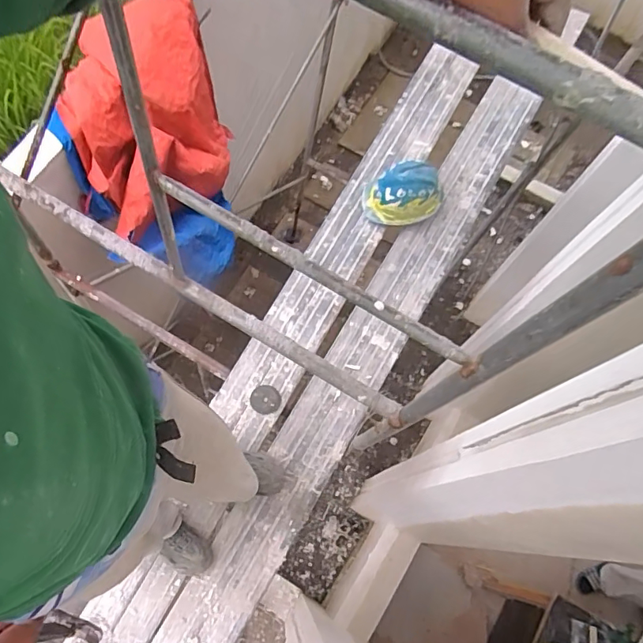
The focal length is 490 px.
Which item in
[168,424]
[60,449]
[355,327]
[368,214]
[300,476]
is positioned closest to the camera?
[60,449]

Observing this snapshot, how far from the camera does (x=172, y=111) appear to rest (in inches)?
90.03

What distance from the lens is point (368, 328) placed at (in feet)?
5.47

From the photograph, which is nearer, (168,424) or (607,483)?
(168,424)

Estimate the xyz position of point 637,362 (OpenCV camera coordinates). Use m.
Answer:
(0.472, 0.072, 0.801)

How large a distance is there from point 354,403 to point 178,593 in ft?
2.56

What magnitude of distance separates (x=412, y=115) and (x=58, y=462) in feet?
6.64

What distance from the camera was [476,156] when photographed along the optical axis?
79.29 inches

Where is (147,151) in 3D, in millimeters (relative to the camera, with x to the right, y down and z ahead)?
(-260, -242, 736)

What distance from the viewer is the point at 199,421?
26.16 inches

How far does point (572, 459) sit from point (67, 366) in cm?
80.8

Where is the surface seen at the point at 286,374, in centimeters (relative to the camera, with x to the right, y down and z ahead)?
(-12.4, 18.3, 157.9)

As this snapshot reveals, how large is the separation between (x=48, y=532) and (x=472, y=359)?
61.9 centimetres

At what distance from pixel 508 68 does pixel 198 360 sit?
1.40m

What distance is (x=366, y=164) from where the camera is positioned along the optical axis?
1942mm

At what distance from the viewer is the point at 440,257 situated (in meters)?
1.83

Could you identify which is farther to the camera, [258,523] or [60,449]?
[258,523]

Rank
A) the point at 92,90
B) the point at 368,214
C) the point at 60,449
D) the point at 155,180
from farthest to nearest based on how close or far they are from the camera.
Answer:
the point at 92,90, the point at 368,214, the point at 155,180, the point at 60,449

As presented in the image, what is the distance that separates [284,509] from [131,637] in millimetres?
557

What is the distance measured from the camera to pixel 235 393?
1.53m

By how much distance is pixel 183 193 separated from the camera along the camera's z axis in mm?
810

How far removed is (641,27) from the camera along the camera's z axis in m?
1.94

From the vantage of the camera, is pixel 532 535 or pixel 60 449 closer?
pixel 60 449
